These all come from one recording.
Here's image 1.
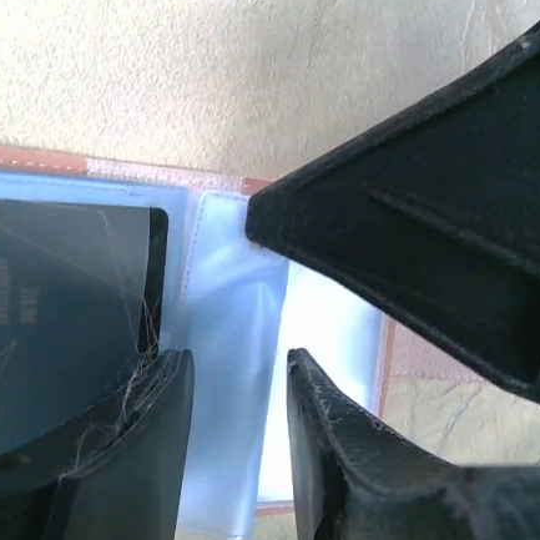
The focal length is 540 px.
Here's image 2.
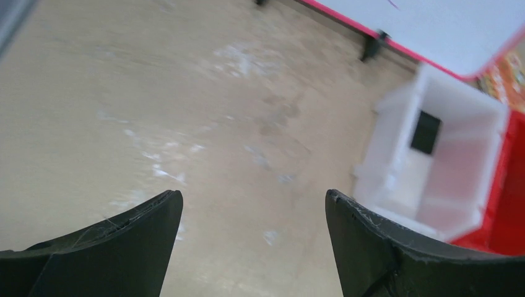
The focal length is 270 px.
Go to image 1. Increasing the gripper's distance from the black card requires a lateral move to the right.
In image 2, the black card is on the right.
